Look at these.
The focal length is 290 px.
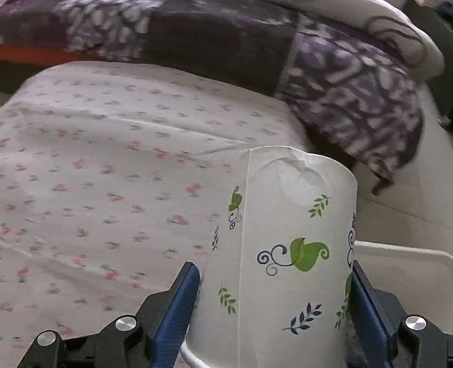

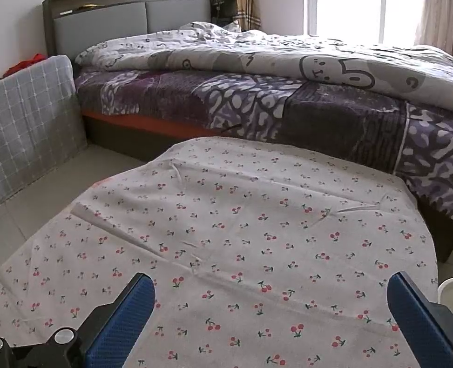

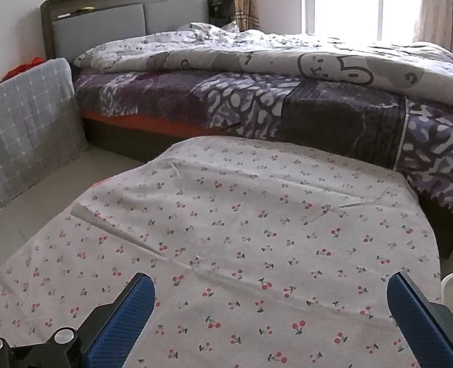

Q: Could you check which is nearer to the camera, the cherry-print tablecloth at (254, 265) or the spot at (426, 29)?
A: cherry-print tablecloth at (254, 265)
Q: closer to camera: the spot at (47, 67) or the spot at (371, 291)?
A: spot at (371, 291)
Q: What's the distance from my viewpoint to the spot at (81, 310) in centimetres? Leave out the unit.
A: 30.2
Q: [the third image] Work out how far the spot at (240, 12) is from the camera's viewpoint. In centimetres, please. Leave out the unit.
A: 234.4
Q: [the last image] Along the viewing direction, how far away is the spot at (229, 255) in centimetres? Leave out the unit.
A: 35.6
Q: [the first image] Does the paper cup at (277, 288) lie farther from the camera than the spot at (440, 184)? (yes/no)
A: No.
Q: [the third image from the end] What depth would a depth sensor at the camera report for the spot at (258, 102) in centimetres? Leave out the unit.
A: 43.2
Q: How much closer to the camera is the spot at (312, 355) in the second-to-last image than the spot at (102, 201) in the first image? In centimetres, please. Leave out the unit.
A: 6.0
